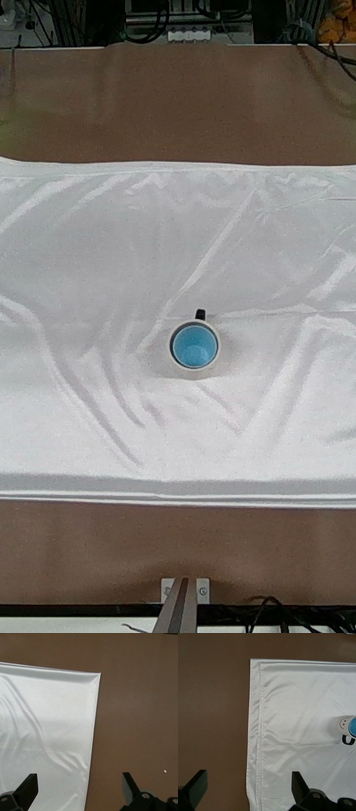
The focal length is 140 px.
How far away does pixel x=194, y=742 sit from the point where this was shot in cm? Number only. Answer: 60.6
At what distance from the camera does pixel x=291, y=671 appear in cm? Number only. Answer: 62.0
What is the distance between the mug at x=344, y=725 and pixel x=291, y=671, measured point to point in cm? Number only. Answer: 30.7
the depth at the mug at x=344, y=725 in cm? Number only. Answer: 59.1
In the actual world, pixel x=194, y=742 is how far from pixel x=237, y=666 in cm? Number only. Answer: 37.6
